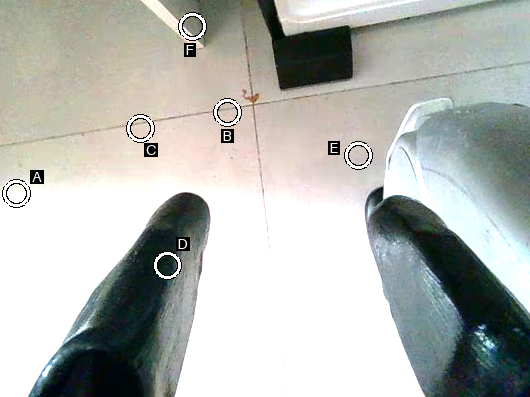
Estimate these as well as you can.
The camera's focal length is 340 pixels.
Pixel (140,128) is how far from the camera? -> 62.3 cm
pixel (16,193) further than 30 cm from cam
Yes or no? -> yes
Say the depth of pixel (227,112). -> 60.3 cm
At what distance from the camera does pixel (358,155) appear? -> 56.8 cm
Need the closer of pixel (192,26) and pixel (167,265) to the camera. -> pixel (167,265)
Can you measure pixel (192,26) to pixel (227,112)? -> 14.9 cm
